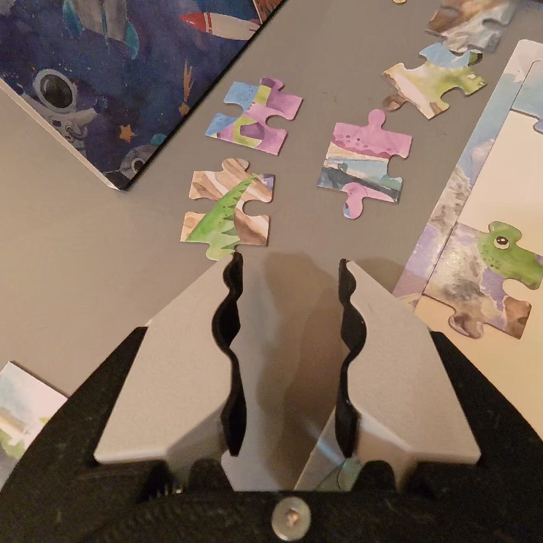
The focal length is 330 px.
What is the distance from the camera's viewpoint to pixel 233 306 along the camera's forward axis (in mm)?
106

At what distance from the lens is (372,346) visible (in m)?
0.085

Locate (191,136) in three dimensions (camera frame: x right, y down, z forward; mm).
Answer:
(-47, -80, 210)

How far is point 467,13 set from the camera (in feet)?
0.740

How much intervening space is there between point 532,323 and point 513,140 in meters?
0.108

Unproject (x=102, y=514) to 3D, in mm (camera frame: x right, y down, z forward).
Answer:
(-27, 40, 53)

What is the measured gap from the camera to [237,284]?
0.115m

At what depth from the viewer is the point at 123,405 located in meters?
0.073

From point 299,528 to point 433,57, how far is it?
26.1cm

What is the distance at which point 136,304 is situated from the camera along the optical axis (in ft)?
0.565

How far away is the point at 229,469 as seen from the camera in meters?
0.137

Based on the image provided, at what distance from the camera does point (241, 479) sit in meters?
0.135

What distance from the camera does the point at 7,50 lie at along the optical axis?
14.4 cm

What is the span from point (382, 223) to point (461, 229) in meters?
0.041

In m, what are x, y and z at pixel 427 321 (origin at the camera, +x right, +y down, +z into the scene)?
(0.075, 0.025, 0.151)
